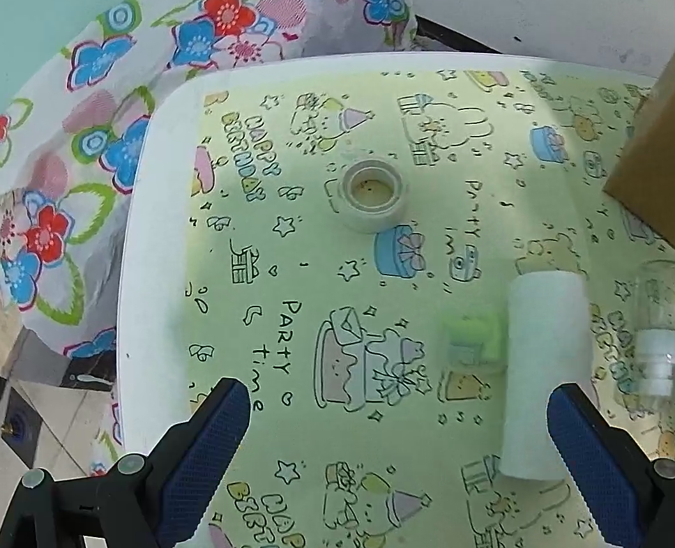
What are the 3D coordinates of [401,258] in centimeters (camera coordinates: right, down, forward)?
(3.6, -0.9, 22.2)

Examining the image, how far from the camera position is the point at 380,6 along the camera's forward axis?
0.407 meters

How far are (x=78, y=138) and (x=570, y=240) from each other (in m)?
0.424

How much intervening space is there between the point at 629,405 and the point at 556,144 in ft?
0.618

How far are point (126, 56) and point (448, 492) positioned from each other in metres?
0.450

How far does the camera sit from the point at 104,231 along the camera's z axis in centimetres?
29.7

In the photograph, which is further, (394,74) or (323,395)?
(394,74)

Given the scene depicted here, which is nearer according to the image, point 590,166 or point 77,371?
point 590,166

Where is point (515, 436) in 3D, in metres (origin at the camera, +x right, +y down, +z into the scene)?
(0.084, 0.081, 0.166)

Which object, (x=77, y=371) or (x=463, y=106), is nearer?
(x=463, y=106)

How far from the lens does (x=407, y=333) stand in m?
0.209

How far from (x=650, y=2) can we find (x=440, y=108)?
278 millimetres

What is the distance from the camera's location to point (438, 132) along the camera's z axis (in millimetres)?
247

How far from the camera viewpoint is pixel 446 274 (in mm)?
217

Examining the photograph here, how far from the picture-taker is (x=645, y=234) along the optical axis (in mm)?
213

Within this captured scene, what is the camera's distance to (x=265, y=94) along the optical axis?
10.61 inches

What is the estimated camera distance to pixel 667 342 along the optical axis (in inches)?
6.45
